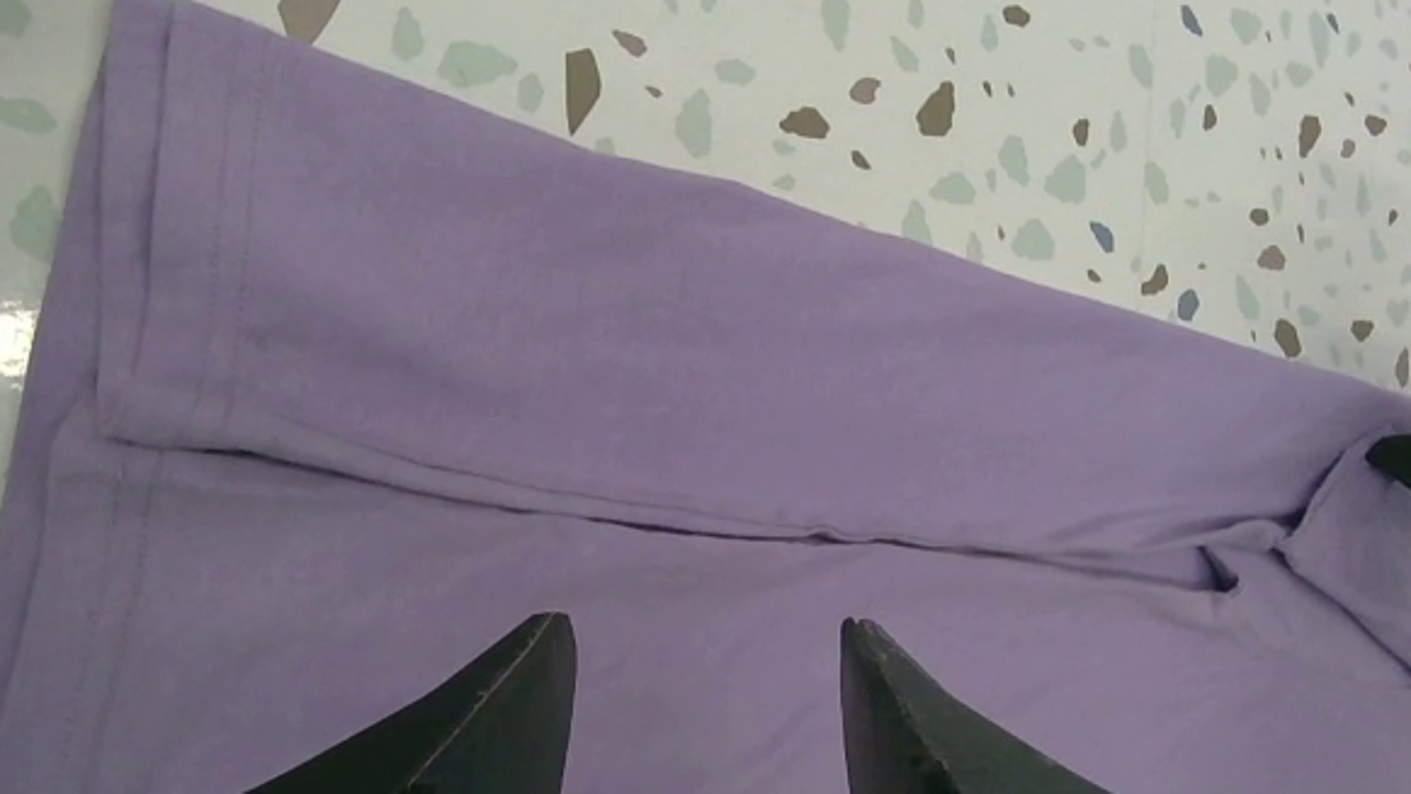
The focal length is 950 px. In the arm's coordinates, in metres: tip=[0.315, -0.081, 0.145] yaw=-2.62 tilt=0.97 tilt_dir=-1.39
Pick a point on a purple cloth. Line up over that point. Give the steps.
Purple cloth: at (523, 372)
Going straight down, the gripper lands at: (508, 581)
Error right in the image ≈ 0.003 m
Error up in the image ≈ 0.059 m
Image right, in the arm's axes = (cos(yaw), sin(yaw)) = (cos(-2.62), sin(-2.62)) = (-0.867, -0.498)
Image up, in the arm's axes = (-sin(yaw), cos(yaw)) = (0.498, -0.867)
Move = error right × image right + error up × image up = 0.003 × (-0.867, -0.498) + 0.059 × (0.498, -0.867) = (0.027, -0.053) m
New position = tip + move = (0.315, -0.081) + (0.027, -0.053) = (0.342, -0.134) m
Distance to move = √(0.027² + (-0.053)²) = 0.059 m
Lined up before the move (within 0.02 m)? 0.059 ≥ 0.02, so no
